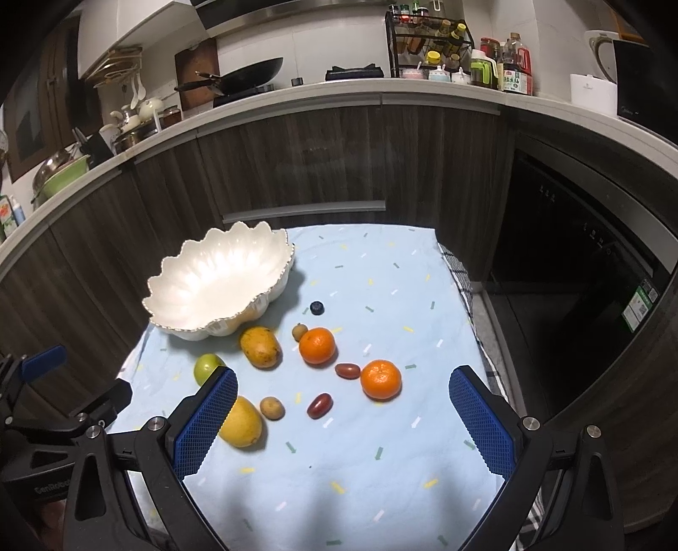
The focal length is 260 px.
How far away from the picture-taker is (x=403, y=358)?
31.6cm

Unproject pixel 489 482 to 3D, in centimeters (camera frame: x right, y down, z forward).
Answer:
(14.9, 19.3, 18.1)

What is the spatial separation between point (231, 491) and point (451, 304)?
0.381 meters

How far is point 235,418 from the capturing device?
228 mm

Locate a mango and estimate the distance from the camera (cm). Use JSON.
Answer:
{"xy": [259, 346], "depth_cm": 31.6}

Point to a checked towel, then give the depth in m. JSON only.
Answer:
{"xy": [460, 276], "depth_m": 0.423}

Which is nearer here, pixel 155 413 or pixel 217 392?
pixel 217 392

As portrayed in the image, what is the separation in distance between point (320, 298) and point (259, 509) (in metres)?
0.316

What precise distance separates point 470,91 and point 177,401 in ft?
3.033

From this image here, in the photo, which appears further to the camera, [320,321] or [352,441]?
[320,321]

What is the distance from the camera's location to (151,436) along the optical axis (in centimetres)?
5.5

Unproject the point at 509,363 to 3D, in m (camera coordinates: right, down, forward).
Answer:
(0.557, 0.237, 0.723)

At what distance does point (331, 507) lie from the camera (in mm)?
191

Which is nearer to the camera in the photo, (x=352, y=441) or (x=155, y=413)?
(x=352, y=441)

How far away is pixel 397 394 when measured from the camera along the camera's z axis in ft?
0.925

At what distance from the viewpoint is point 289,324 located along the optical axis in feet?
1.258

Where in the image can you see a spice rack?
(428,47)

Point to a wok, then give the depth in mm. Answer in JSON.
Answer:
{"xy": [246, 76], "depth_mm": 667}

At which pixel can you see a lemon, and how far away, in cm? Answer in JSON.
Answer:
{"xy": [244, 422], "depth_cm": 22.9}

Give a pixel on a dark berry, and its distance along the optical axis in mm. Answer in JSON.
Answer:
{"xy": [317, 307], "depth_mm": 392}

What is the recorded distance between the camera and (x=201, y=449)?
0.071 meters

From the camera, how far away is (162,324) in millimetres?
336

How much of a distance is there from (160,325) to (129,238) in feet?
2.570
